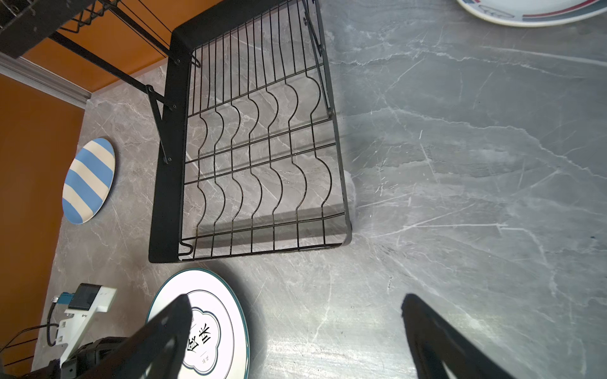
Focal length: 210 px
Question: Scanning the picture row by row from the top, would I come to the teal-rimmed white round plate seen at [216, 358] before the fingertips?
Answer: no

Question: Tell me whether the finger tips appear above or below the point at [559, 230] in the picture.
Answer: below

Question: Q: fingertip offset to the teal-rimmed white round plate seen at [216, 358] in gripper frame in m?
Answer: left by 0.123 metres, then down by 0.271 metres, then forward by 0.113 metres

